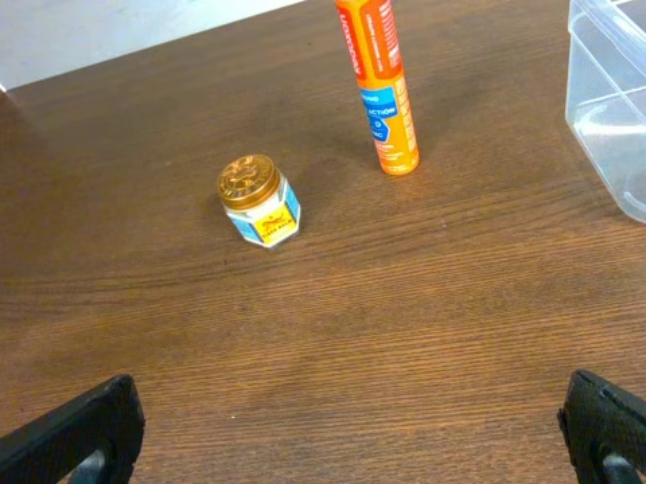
<question>how far is the orange tube at x=382, y=94 from the small jar at x=257, y=202 in real life</question>
<answer>Best guess: 9.8 centimetres.</answer>
<question>Depth of the orange tube at x=382, y=94 from the viewer?</question>
<answer>Depth: 25.5 centimetres.</answer>
<question>Could you tell me how far apart pixel x=469, y=424 and pixel x=93, y=360 really are?</question>
<answer>Approximately 23.0 centimetres.</answer>
<question>How far away does the small jar at x=257, y=202 sit from the point where this was shot?</question>
<answer>Roughly 26.7 centimetres.</answer>
